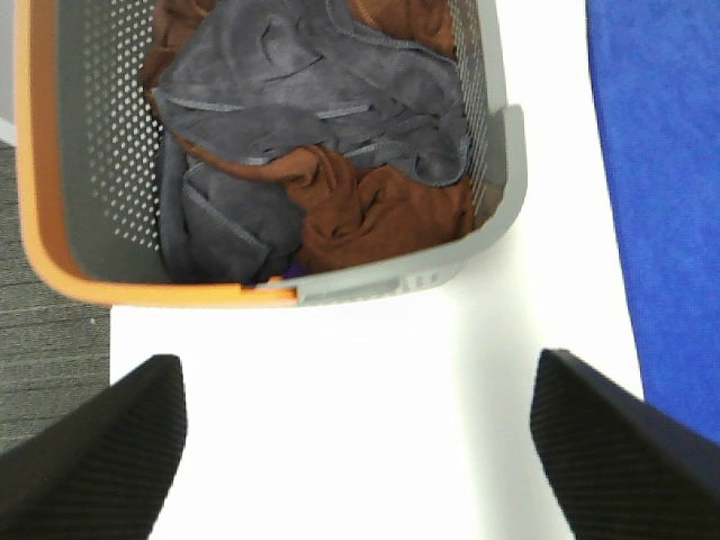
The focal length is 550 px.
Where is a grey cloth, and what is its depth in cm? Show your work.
Location: (231, 230)
Opposite edges: (161, 208), (303, 211)
Apparent size = √((303 - 161)² + (211 - 208)²) = 142 px
Real size ≈ 10.7 cm
Distance from the camera = focal length × real size / apparent size = 550 × 10.7 / 142 = 41.4 cm
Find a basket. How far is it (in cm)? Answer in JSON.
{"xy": [88, 132], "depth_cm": 35.8}
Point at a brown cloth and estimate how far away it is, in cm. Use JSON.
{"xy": [423, 21], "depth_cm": 44.1}
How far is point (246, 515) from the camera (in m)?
0.434
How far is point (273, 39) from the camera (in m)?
0.440
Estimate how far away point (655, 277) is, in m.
0.437
